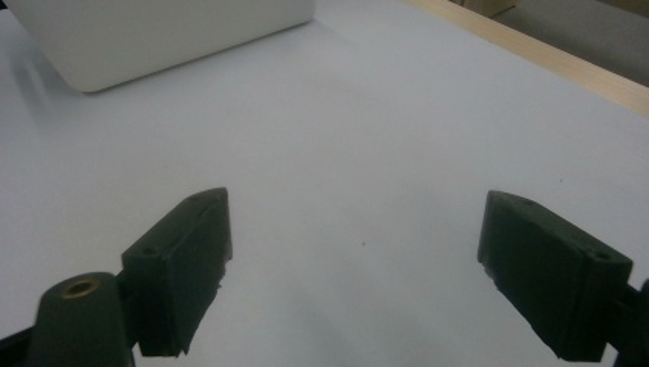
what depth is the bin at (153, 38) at about 29.4 cm
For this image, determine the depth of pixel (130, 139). about 26.4 cm
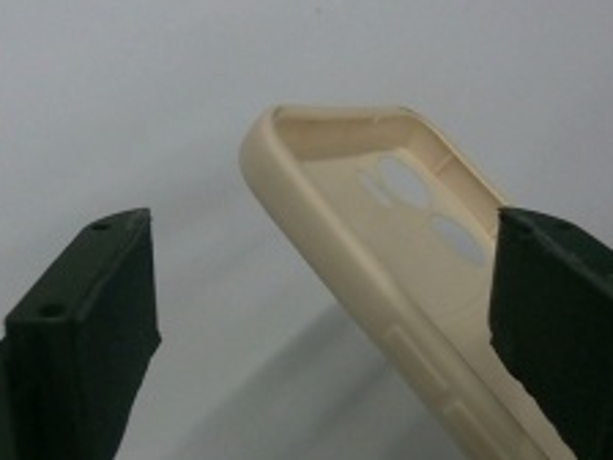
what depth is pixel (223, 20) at about 28.5 cm
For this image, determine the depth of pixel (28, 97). about 24.2 cm
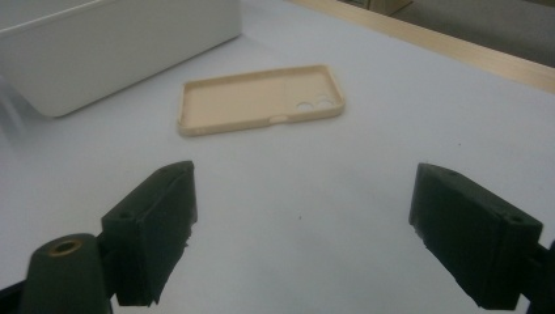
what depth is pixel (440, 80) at about 30.1 cm
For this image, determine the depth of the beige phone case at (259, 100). about 30.0 cm
